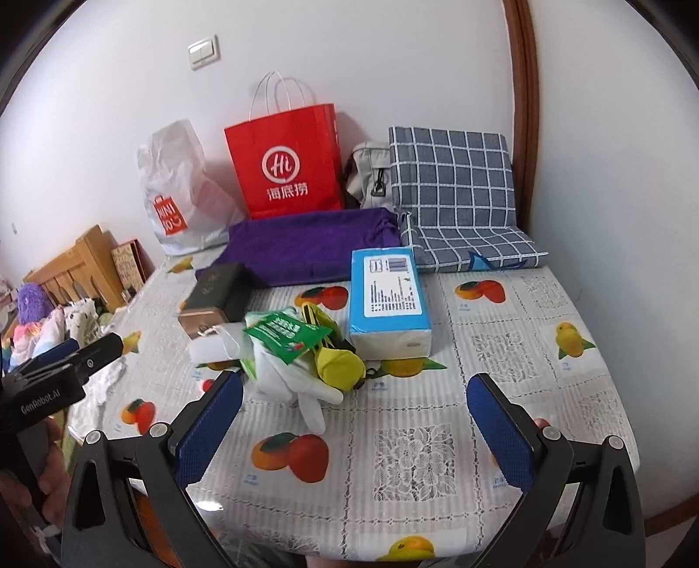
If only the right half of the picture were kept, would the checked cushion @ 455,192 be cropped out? No.
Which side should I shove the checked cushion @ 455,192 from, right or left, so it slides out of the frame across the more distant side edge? Right.
